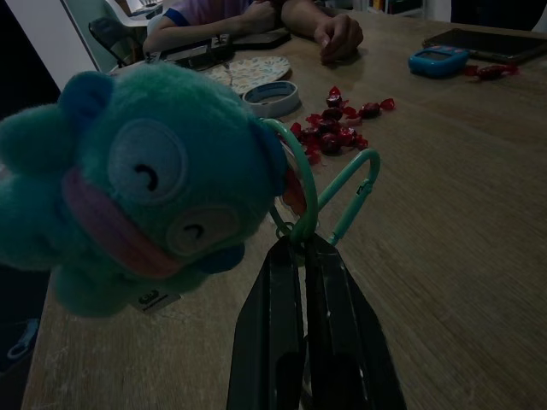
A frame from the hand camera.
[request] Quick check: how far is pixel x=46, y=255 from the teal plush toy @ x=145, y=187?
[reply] That's roughly 4 cm.
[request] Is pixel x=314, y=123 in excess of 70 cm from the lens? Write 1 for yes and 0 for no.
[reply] 0
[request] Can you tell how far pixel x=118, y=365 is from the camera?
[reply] About 22 cm from the camera.
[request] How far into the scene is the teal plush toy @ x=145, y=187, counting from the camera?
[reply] About 9 cm from the camera.
